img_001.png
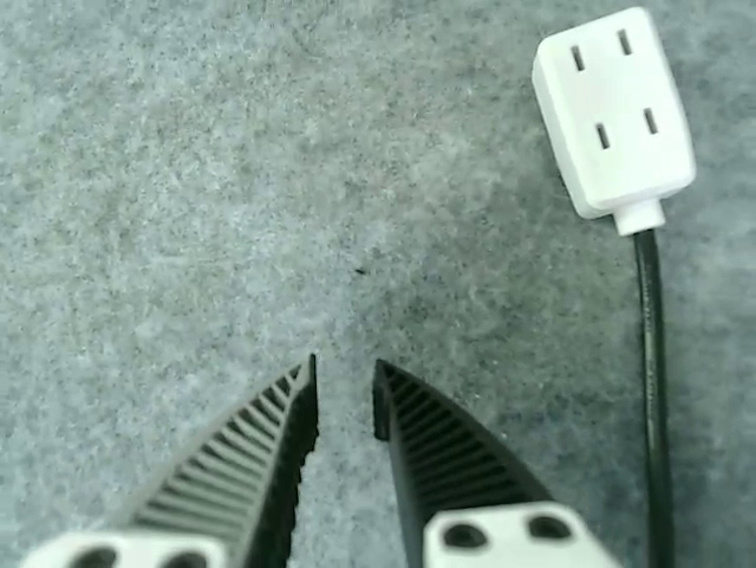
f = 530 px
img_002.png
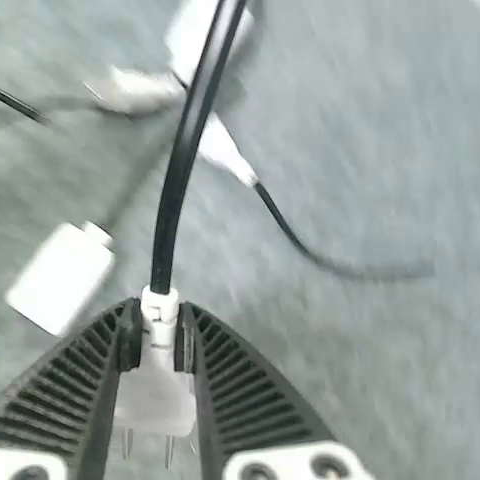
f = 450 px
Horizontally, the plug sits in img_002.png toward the left.
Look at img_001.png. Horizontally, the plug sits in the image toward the right.
